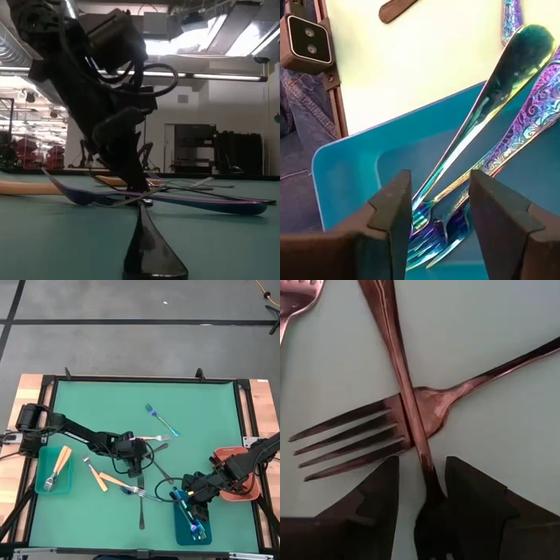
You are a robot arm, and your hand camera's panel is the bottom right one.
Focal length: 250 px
Q: What move in the plane at right angles to the fingers makes the tool tip face the dark utensil at (396, 350) head-on? Report lengths in inches. Use a full sentence.
A: The alignment correction needed for the dark utensil at (396, 350) in the tool frame is 0.4 inches to the left and 1.8 inches up.
Q: how far left or right do the fingers have to go to be in line with the dark fork at (458, 392)
Report lengths in inches. Use a full sentence.
A: The left/right displacement of the dark fork at (458, 392) relative to the tool tip is 0.7 inches to the right.
Q: I want to know how far the dark utensil at (396, 350) is from the camera. Report lengths in inches. Use a full sentence.
A: The estimated depth of the dark utensil at (396, 350) from the camera is 4.8 inches.
Q: Please estimate how far the dark fork at (458, 392) lies ahead of the gripper tips along its pointing axis. Report lengths in inches. Use a full sentence.
A: The along-axis distance from the fingertips to the dark fork at (458, 392) works out to 0.7 inches.
